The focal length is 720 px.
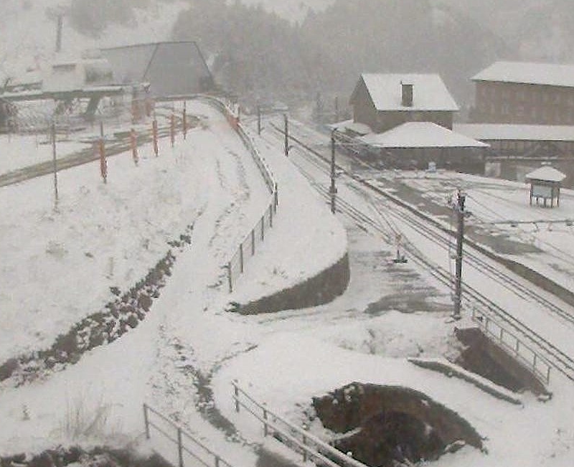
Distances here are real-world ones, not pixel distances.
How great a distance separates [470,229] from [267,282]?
1691 centimetres

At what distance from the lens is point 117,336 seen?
18714mm

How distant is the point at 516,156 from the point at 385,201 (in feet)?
87.5

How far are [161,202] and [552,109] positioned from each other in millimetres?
62140

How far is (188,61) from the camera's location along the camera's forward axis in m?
78.9

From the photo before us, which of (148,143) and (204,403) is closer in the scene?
(204,403)

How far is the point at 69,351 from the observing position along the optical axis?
17120 millimetres

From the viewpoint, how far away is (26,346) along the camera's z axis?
53.1ft

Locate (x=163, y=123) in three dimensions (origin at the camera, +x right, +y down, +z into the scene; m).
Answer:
(-8.04, -7.18, 46.88)

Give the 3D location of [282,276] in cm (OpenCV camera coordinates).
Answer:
(-15, 137, 2287)

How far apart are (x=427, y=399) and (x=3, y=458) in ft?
31.8

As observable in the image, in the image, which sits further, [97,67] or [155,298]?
[97,67]

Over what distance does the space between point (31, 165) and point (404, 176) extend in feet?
94.3

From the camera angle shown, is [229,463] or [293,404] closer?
[229,463]

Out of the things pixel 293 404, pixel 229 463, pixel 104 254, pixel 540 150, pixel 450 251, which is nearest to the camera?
pixel 229 463

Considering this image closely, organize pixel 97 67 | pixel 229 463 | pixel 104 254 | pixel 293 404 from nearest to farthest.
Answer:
pixel 229 463
pixel 293 404
pixel 104 254
pixel 97 67

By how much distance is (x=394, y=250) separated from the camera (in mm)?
31016

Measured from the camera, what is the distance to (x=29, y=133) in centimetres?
3832

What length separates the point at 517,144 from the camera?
63834 mm

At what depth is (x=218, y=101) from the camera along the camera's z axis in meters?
60.7

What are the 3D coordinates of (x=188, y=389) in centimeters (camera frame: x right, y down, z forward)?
(-228, 360, 1674)

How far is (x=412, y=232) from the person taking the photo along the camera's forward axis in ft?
115

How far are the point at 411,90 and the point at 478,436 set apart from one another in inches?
1771
